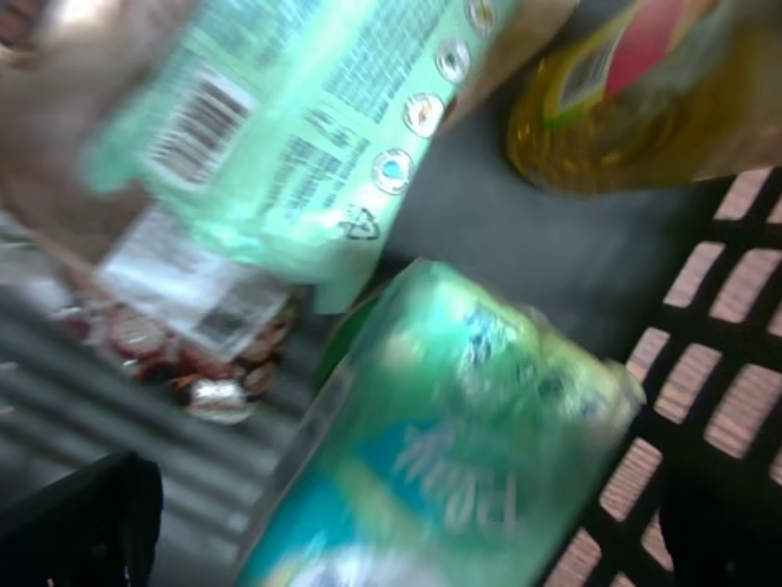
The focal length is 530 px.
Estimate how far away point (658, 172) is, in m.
0.128
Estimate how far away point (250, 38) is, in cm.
14.4
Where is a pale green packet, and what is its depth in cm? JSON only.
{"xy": [271, 136], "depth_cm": 14.2}
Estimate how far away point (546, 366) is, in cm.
9.9
